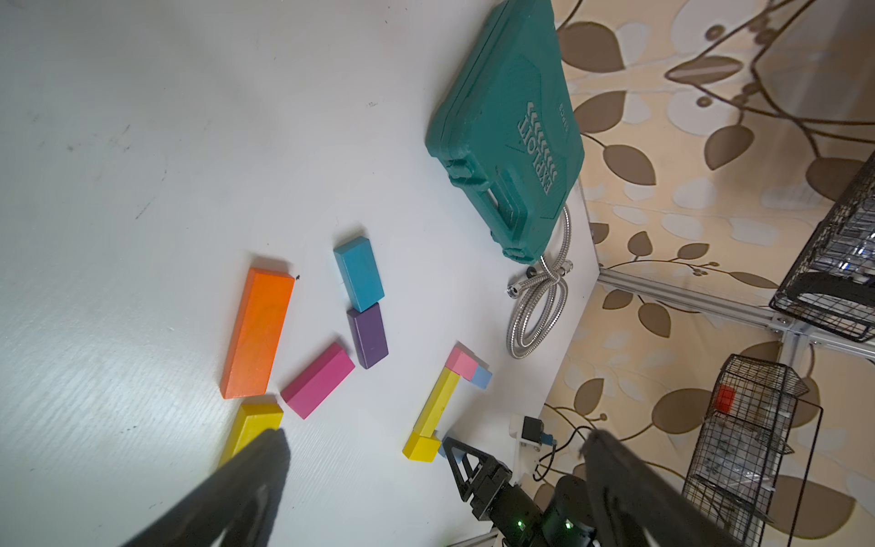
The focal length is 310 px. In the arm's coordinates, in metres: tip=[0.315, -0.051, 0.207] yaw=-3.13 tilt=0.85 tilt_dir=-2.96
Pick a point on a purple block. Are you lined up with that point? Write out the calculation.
Purple block: pixel (366, 322)
Where the gripper would land if it went straight down: (234, 284)
Offset right in the image: about 0.096 m
Offset up in the image: about -0.061 m
Image right, in the arm's axes = (cos(yaw), sin(yaw)) = (cos(-3.13), sin(-3.13)) = (-1.000, -0.012)
Image up, in the arm's axes = (-sin(yaw), cos(yaw)) = (0.012, -1.000)
Move = offset right * image right + offset up * image up = 0.096 * (-1.000, -0.012) + (-0.061) * (0.012, -1.000) = (-0.097, 0.060) m
Target = tip + move = (0.315, -0.051) + (-0.097, 0.060) = (0.218, 0.009) m
Length of the move = sqrt((-0.097)^2 + 0.060^2) = 0.114 m
Lined up (within 0.02 m)? 0.114 >= 0.02, so no
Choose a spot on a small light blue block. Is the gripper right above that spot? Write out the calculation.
Small light blue block: pixel (353, 255)
Where the gripper would land if it went straight down: (234, 284)
Offset right in the image: about 0.088 m
Offset up in the image: about 0.003 m
Image right, in the arm's axes = (cos(yaw), sin(yaw)) = (cos(-3.13), sin(-3.13)) = (-1.000, -0.012)
Image up, in the arm's axes = (-sin(yaw), cos(yaw)) = (0.012, -1.000)
Move = offset right * image right + offset up * image up = 0.088 * (-1.000, -0.012) + 0.003 * (0.012, -1.000) = (-0.088, -0.004) m
Target = tip + move = (0.315, -0.051) + (-0.088, -0.004) = (0.227, -0.055) m
Length of the move = sqrt((-0.088)^2 + (-0.004)^2) = 0.088 m
Lined up (within 0.02 m)? 0.088 >= 0.02, so no
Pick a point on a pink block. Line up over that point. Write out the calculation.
Pink block: pixel (314, 384)
Where the gripper would land if it went straight down: (234, 284)
Offset right in the image: about 0.039 m
Offset up in the image: about -0.097 m
Image right, in the arm's axes = (cos(yaw), sin(yaw)) = (cos(-3.13), sin(-3.13)) = (-1.000, -0.012)
Image up, in the arm's axes = (-sin(yaw), cos(yaw)) = (0.012, -1.000)
Move = offset right * image right + offset up * image up = 0.039 * (-1.000, -0.012) + (-0.097) * (0.012, -1.000) = (-0.040, 0.097) m
Target = tip + move = (0.315, -0.051) + (-0.040, 0.097) = (0.275, 0.046) m
Length of the move = sqrt((-0.040)^2 + 0.097^2) = 0.105 m
Lined up before the move (within 0.02 m)? 0.105 >= 0.02, so no
